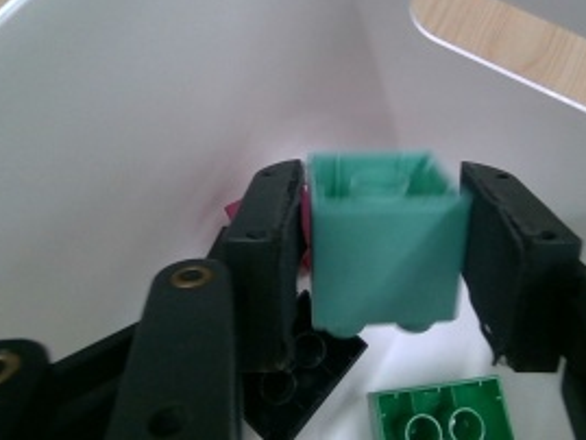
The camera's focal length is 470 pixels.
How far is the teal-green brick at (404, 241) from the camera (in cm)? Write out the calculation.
Actual size ≈ 3.1 cm
Endpoints: (313, 246), (465, 239)
Size in pixels = √((465 − 313)² + (246 − 239)²) = 152 px
Distance from the camera = focal length × actual size / size in pixels = 470 × 3.1 / 152 = 9.6 cm
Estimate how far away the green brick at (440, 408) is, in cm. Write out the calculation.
Actual size ≈ 5.0 cm
Endpoints: (371, 408), (506, 408)
Size in pixels = 506 − 371 = 135 px
Distance from the camera = focal length × actual size / size in pixels = 470 × 5.0 / 135 = 17.4 cm
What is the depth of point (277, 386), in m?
0.17
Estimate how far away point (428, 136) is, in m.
0.20
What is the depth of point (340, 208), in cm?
9.5
